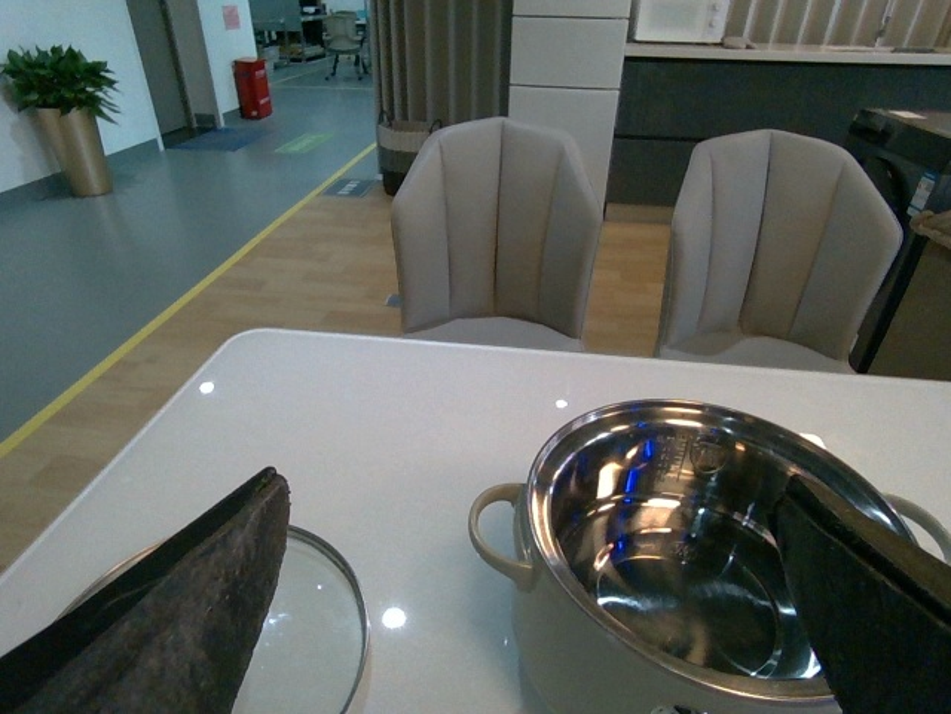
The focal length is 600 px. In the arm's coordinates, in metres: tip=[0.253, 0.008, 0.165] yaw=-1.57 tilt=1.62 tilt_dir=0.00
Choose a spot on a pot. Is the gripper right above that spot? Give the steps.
Pot: at (684, 558)
Spot straight below the gripper: below the picture
Offset right in the picture ~ 0.165 m
Offset up in the picture ~ 0.264 m
Picture right, in the arm's axes = (cos(yaw), sin(yaw)) = (cos(-1.57), sin(-1.57)) = (0.001, -1.000)
Picture up, in the arm's axes = (-sin(yaw), cos(yaw)) = (1.000, 0.001)
Move = offset right * picture right + offset up * picture up = 0.165 * (0.001, -1.000) + 0.264 * (1.000, 0.001) = (0.264, -0.165) m
Target = tip + move = (0.253, 0.008) + (0.264, -0.165) = (0.517, -0.157) m
Length of the move = sqrt(0.264**2 + (-0.165)**2) = 0.311 m
Lined up (within 0.02 m)? 0.311 >= 0.02, so no
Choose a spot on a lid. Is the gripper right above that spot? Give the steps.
Lid: at (320, 626)
Spot straight below the gripper: below the picture
Offset right in the picture ~ -0.121 m
Offset up in the picture ~ 0.238 m
Picture right, in the arm's axes = (cos(yaw), sin(yaw)) = (cos(-1.57), sin(-1.57)) = (0.001, -1.000)
Picture up, in the arm's axes = (-sin(yaw), cos(yaw)) = (1.000, 0.001)
Move = offset right * picture right + offset up * picture up = -0.121 * (0.001, -1.000) + 0.238 * (1.000, 0.001) = (0.238, 0.121) m
Target = tip + move = (0.253, 0.008) + (0.238, 0.121) = (0.491, 0.129) m
Length of the move = sqrt(0.238**2 + 0.121**2) = 0.267 m
Lined up (within 0.02 m)? 0.267 >= 0.02, so no
